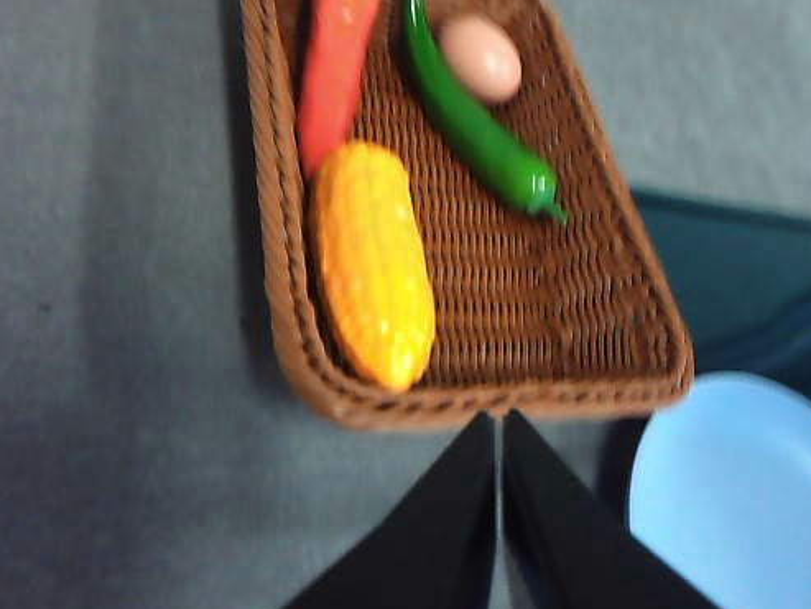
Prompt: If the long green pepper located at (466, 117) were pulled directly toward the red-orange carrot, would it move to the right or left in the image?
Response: left

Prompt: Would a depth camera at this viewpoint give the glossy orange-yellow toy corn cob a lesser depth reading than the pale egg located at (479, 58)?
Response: yes

